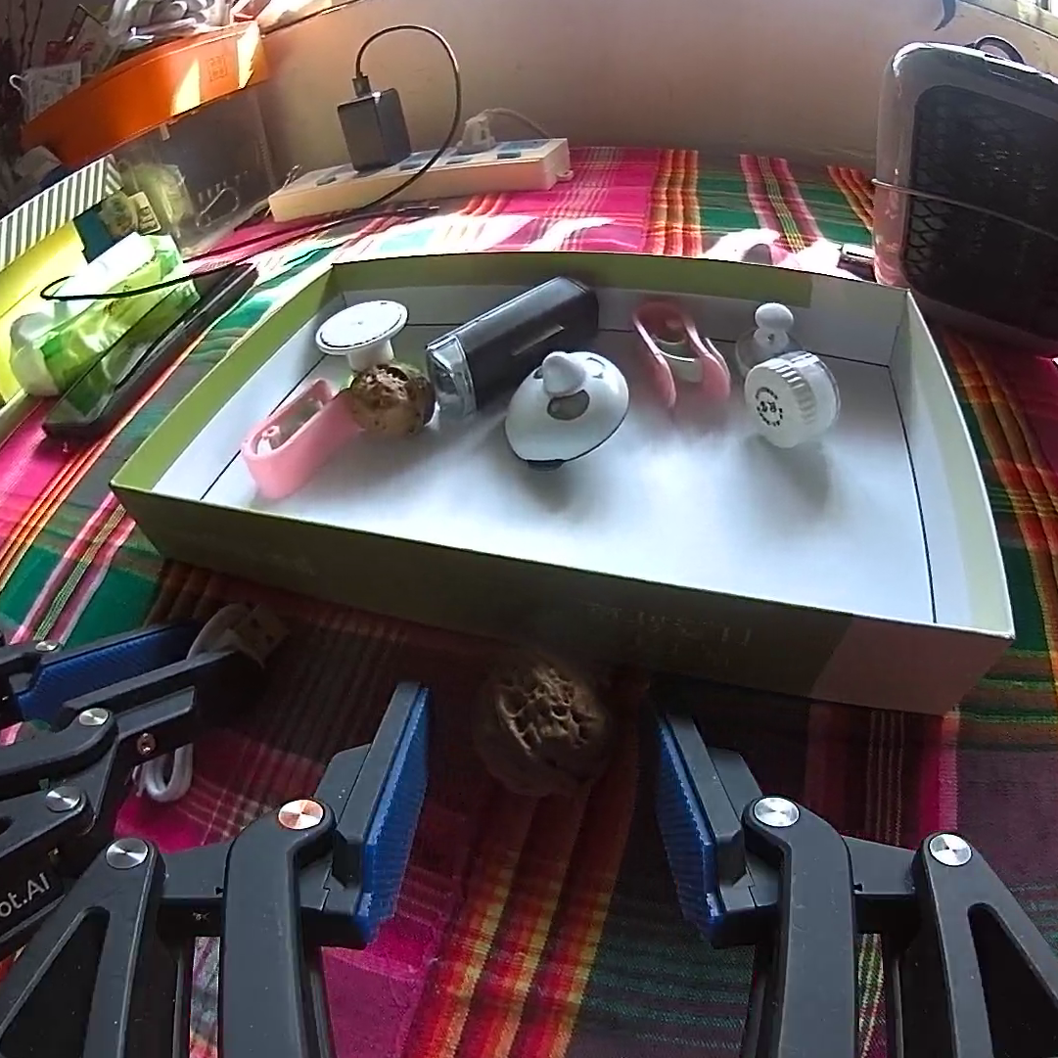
check: width of the walnut @ x=543, y=731 < 5.6 cm? True or false?
True.
Which one's further back, the walnut @ x=543, y=731 or the white round cap @ x=793, y=395?
The white round cap.
